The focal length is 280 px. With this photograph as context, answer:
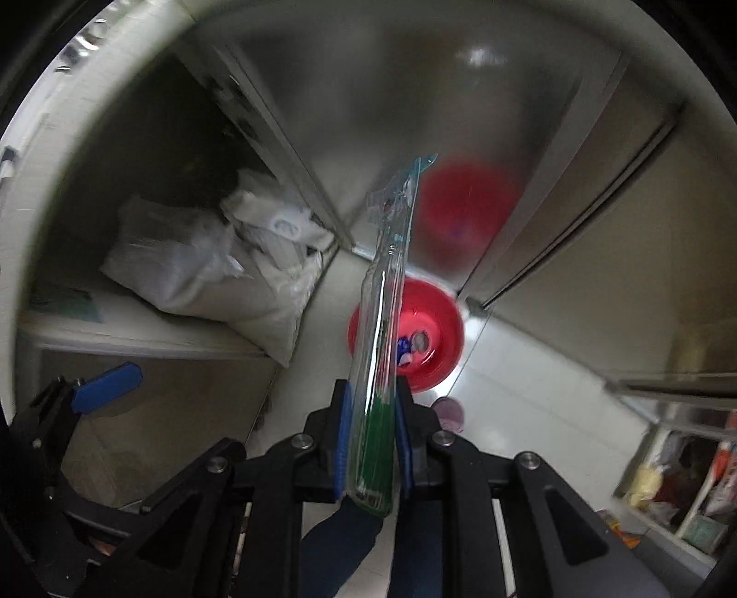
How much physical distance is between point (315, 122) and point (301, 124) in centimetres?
2.5

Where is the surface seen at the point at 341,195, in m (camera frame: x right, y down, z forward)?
(-0.047, -0.187, 0.420)

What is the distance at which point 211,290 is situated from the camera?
1.421ft

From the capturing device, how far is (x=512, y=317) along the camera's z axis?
1.931 feet

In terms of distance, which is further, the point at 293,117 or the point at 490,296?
the point at 490,296

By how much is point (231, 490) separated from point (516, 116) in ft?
0.708

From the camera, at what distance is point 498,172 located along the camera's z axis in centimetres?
18.3

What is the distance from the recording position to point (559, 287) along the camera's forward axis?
30.9 cm

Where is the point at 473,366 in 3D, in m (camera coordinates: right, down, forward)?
(0.265, 0.139, 0.681)

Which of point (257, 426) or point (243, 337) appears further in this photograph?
point (257, 426)

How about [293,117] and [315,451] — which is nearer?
[315,451]

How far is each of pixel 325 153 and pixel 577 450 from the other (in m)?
0.963

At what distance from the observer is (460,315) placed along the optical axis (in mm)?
489

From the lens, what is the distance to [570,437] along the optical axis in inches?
24.11

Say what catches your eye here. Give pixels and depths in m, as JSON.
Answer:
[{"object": "red bin", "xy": [442, 367], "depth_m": 0.531}, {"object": "toothbrush package", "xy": [384, 322], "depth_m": 0.141}]

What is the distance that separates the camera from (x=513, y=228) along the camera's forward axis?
25.5 cm

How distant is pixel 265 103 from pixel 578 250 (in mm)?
348

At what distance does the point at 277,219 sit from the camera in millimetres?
518
